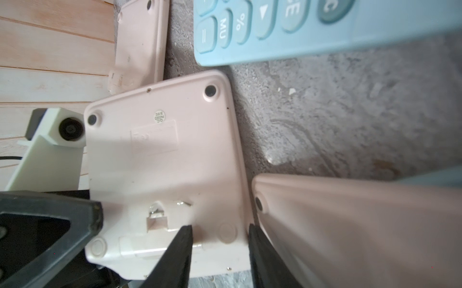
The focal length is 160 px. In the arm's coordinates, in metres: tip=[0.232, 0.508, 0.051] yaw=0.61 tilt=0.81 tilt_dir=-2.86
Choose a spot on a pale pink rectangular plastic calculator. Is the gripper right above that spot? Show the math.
Pale pink rectangular plastic calculator: at (162, 162)
Spot straight below the gripper: (222, 233)
Gap right in the picture ≈ -0.039 m
Gap up in the picture ≈ 0.036 m
Picture right, in the arm's axes = (cos(yaw), sin(yaw)) = (cos(0.61), sin(0.61)) = (0.820, 0.573)
Picture up, in the arm's axes = (-sin(yaw), cos(yaw)) = (-0.573, 0.820)
Move = gap right * picture right + gap up * picture up = -0.039 * (0.820, 0.573) + 0.036 * (-0.573, 0.820) = (-0.053, 0.007) m
Goal = tip + move = (0.232, 0.508) + (-0.053, 0.007) = (0.179, 0.515) m
Distance to move = sqrt((-0.053)^2 + 0.007^2) = 0.053 m
Lined up (within 0.02 m)? 0.053 >= 0.02, so no
